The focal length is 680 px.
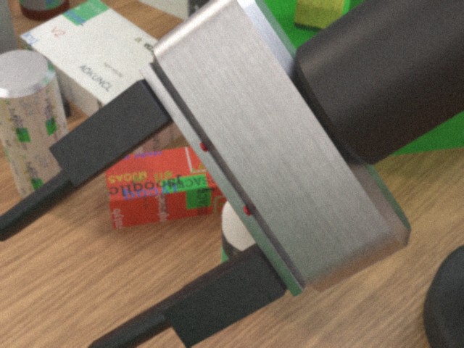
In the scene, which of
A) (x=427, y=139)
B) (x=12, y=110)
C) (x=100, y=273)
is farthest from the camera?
(x=427, y=139)

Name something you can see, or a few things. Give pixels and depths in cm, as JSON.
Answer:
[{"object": "can", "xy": [30, 117], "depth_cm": 51.0}]

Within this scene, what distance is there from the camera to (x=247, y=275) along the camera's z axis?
30.4 centimetres

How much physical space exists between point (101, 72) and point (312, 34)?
236 millimetres

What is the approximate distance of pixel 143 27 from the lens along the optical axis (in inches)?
29.82

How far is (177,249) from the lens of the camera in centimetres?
56.8

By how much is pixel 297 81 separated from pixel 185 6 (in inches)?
20.90

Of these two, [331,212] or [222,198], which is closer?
[331,212]

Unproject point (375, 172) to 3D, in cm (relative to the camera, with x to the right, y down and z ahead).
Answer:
(6.2, -0.1, 29.9)

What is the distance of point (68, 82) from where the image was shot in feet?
2.148

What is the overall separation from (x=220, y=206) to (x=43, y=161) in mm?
151

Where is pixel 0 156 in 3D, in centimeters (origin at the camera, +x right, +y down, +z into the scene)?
(-21.3, -1.6, 62.9)

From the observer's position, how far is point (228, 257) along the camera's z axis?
1.658ft

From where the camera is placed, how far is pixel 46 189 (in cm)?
32.6

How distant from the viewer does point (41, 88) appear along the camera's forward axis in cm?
49.9

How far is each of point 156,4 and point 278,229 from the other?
54.5cm

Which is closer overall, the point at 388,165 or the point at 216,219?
the point at 216,219

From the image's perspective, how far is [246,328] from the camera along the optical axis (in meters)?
0.523
